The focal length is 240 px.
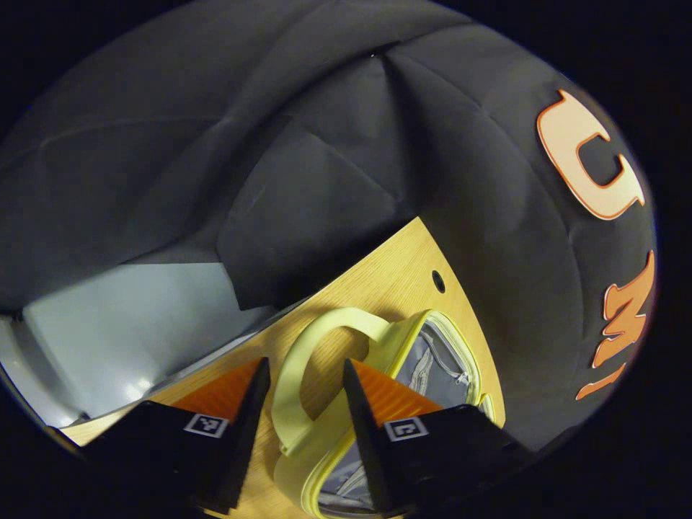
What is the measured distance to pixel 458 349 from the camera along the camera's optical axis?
255 millimetres

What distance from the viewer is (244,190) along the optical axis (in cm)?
51.8

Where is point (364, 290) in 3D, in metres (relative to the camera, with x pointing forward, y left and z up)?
(0.265, -0.022, -0.041)

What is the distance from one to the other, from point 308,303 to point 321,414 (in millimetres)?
112

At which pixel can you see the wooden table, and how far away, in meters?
[383,274], 0.311 meters

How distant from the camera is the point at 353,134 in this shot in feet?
1.47

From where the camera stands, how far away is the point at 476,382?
0.25m

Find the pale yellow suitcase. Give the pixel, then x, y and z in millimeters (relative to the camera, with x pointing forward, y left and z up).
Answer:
[389,339], at (190, -41, -80)

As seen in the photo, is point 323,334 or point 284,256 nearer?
point 323,334

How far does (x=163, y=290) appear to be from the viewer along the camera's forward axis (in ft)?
1.89

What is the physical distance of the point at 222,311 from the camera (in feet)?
2.26

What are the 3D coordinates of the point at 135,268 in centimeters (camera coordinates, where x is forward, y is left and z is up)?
(53.3, 71.0, -3.4)

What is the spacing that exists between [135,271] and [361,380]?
0.83 m

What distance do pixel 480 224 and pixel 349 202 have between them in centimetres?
32.5

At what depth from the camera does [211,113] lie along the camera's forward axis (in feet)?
0.84

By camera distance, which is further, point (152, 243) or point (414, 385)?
point (152, 243)

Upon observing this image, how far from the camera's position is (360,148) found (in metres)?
0.47

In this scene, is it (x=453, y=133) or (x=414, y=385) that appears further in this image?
(x=453, y=133)

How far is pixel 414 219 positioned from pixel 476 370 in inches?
15.32
